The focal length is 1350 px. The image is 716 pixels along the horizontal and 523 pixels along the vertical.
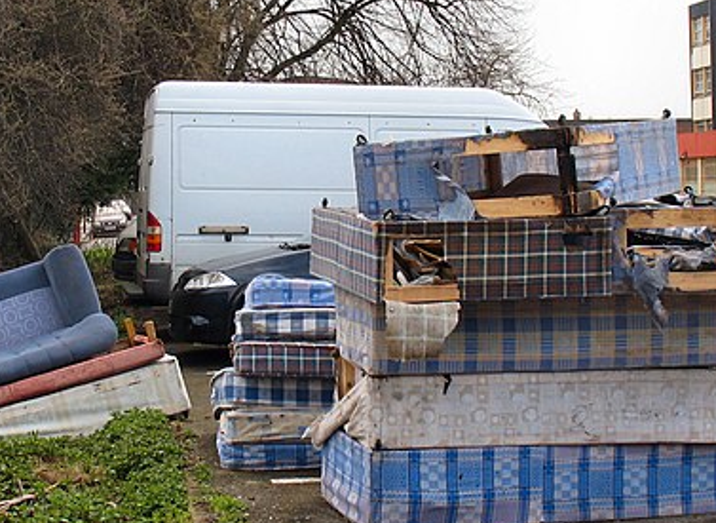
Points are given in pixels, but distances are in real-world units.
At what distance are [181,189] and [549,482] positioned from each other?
7.67 meters

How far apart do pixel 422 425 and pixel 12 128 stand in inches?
228

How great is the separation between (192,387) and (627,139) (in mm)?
6042

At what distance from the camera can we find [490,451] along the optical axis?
6459 millimetres

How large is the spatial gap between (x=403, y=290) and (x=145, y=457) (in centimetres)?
280

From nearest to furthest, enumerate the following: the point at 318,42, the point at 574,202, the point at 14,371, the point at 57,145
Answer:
the point at 574,202 → the point at 14,371 → the point at 57,145 → the point at 318,42

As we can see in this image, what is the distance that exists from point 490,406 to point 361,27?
683 inches

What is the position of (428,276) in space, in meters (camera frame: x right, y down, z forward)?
(0.33, 0.07, 6.30)

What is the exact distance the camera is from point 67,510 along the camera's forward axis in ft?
22.2

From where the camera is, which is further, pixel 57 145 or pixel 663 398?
pixel 57 145

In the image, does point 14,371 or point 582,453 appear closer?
point 582,453

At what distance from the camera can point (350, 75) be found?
23.2 metres

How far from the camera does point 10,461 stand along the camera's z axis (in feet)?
26.3

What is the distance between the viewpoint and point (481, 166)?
674 cm

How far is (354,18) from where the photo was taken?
2301 cm

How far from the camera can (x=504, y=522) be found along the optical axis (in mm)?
6508

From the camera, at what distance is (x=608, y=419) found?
6.55 m

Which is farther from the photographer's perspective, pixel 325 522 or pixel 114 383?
pixel 114 383

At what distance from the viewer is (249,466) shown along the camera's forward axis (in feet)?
27.1

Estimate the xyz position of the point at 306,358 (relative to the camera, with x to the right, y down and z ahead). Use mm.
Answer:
(-313, 589, 8218)

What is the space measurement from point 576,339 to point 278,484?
223 cm

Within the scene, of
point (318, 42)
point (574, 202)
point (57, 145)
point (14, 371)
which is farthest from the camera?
point (318, 42)

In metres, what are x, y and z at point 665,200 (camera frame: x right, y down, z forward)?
(1.63, -0.32, 7.24)
